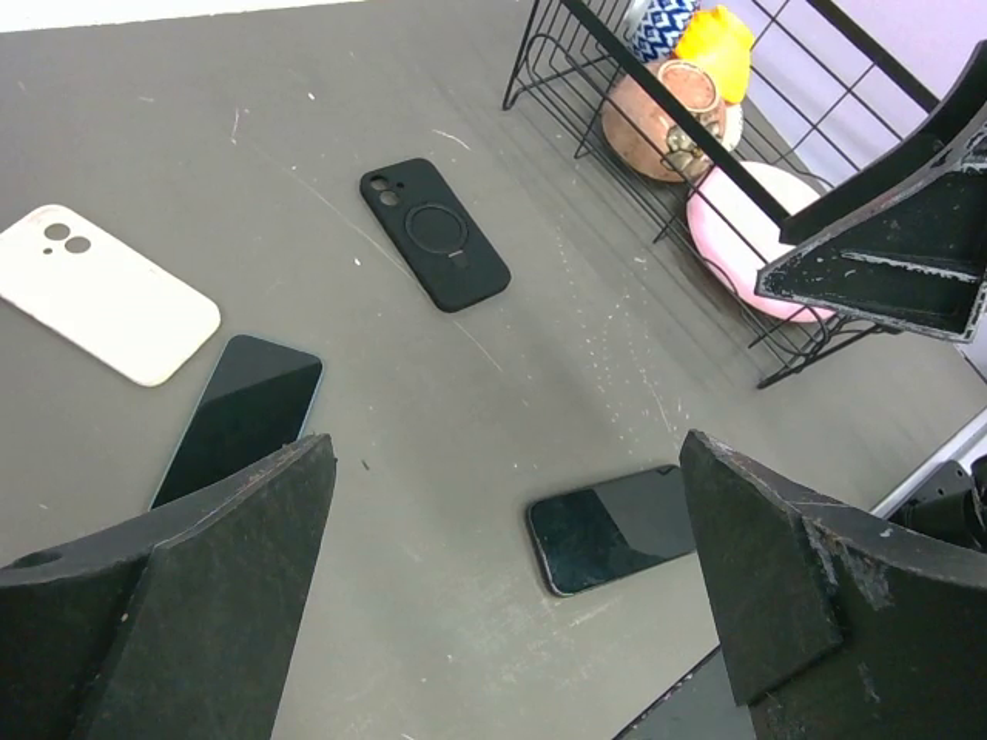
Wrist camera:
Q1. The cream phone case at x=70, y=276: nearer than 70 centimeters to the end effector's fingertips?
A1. yes

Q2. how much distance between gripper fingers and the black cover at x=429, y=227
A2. 16 inches

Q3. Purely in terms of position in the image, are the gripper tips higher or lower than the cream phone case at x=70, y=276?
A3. lower

